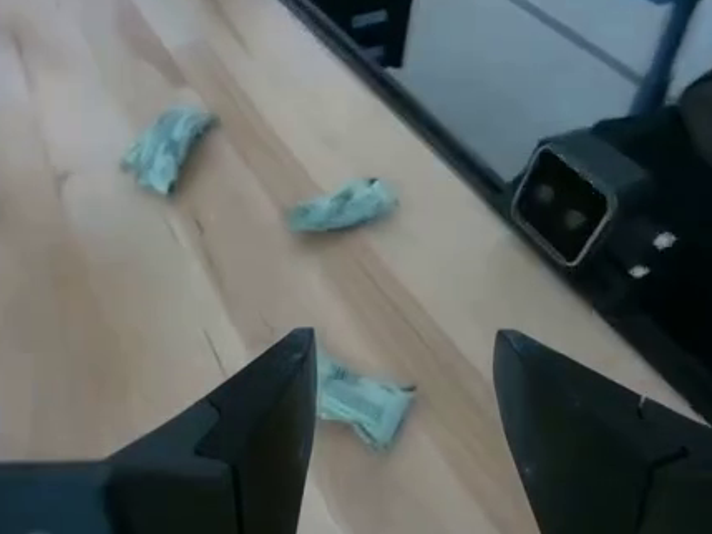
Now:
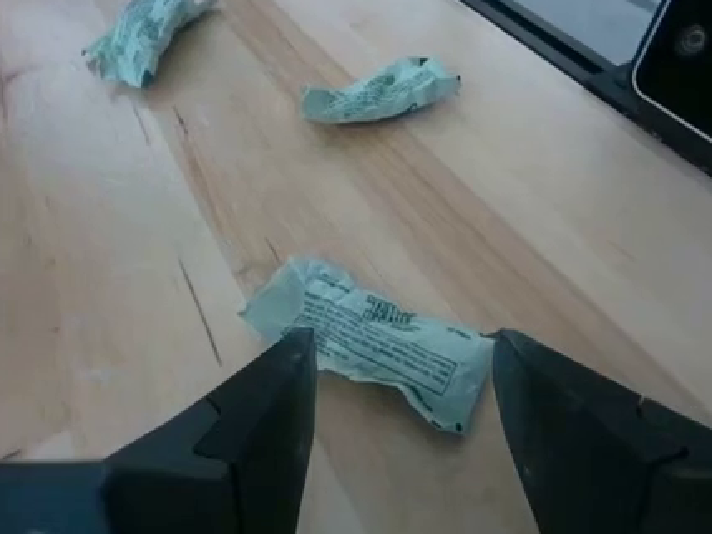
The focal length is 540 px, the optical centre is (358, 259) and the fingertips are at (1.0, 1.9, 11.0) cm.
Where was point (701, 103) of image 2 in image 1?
[550, 233]
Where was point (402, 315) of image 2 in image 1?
[353, 376]
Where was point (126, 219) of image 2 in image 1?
[166, 302]
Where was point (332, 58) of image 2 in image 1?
[308, 172]
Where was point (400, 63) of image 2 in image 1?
[356, 184]
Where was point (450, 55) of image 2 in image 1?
[395, 171]
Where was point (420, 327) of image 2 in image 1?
[364, 384]
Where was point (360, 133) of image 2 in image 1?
[327, 237]
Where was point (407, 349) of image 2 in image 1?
[356, 399]
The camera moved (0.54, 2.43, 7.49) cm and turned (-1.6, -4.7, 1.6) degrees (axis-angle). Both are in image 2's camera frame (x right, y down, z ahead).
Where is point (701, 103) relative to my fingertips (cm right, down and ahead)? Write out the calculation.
Match in image 1: (550, 233)
Lens distortion: small
Corrected for the turn = (550, 233) rotated by (1.6, 4.7, -1.6) degrees = (601, 211)
Disparity in y = 211 − 103 = 108 px
Pixels from centre = 211 − 259 = -48 px
Depth = (focal length × move down − pixels from centre × move ahead) / disparity = (540 × 2.43 − (-48) × 7.49) / 108 = (1312.2 − (-359.52)) / 108 = 1671.72 / 108 = 15.5 cm
Right of the camera ≈ 10.0 cm
Down from the camera ≈ -4.6 cm
From the fingertips = (right, down, depth) − fingertips = (10.0, -4.6, 15.5) − (1.0, 1.9, 11.0) = (9.0, -6.5, 4.5) cm
Is that point where the fingertips would close? no
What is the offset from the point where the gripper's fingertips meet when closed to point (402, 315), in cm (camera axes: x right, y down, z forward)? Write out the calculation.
Match in image 1: (353, 376)
Lens distortion: small
Corrected for the turn = (353, 376) rotated by (1.6, 4.7, -1.6) degrees = (400, 360)
Disparity in y = 360 − 315 = 45 px
Pixels from centre = 360 − 259 = 101 px
Depth = (focal length × move down − pixels from centre × move ahead) / disparity = (540 × 2.43 − 101 × 7.49) / 45 = (1312.2 − 756.49) / 45 = 555.71 / 45 = 12.3 cm
Right of the camera = (x − centre x) × depth / focal length = (402 − 358) × 12.3 / 540 = 1.0 cm
Down from the camera = (y − centre y) × depth / focal length = (315 − 259) × 12.3 / 540 = 1.3 cm
From the fingertips = (right, down, depth) − fingertips = (1.0, 1.3, 12.3) − (1.0, 1.9, 11.0) = (0.0, -0.6, 1.3) cm
Is that point where the fingertips would close? maybe
